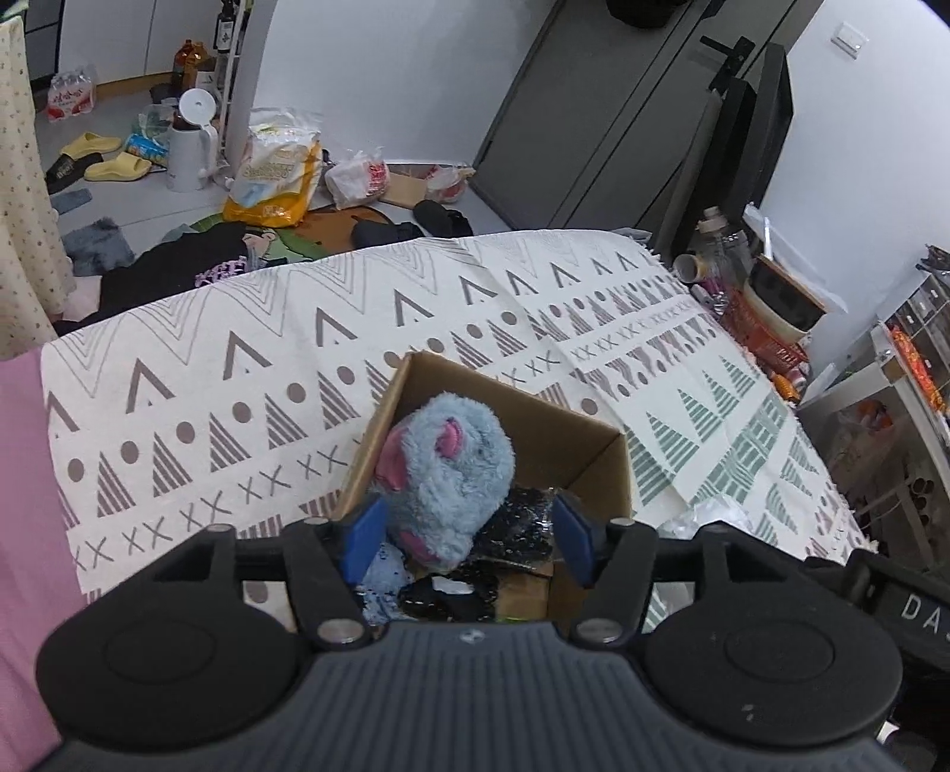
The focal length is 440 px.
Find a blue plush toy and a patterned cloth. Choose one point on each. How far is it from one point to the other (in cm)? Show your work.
Blue plush toy: at (445, 468), depth ≈ 23.6 cm
Patterned cloth: at (238, 380), depth ≈ 28.7 cm
Difference in the image plane ≈ 16.1 cm
Depth difference = 28.7 − 23.6 = 5.1 cm
Straight-line distance = √(difference in the image plane² + depth difference²) = √(16.1² + 5.1²) = 16.9 cm
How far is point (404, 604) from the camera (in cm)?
22.3
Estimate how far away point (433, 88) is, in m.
1.106
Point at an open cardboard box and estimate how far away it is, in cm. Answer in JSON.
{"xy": [599, 468], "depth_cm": 27.3}
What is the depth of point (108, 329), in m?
0.254
